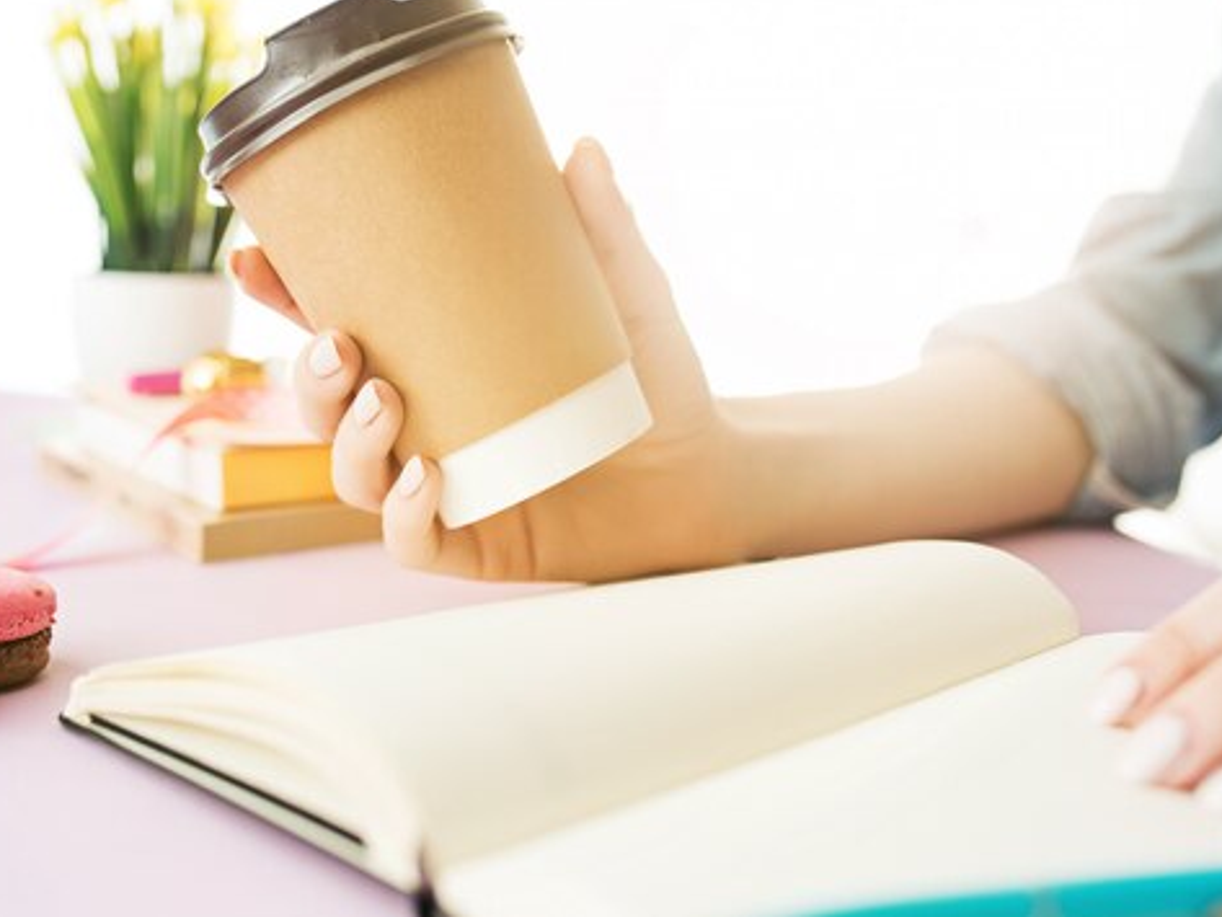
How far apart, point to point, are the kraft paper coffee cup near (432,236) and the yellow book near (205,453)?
0.201 m

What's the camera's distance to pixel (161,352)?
0.831 m

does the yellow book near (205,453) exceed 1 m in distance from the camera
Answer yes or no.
no

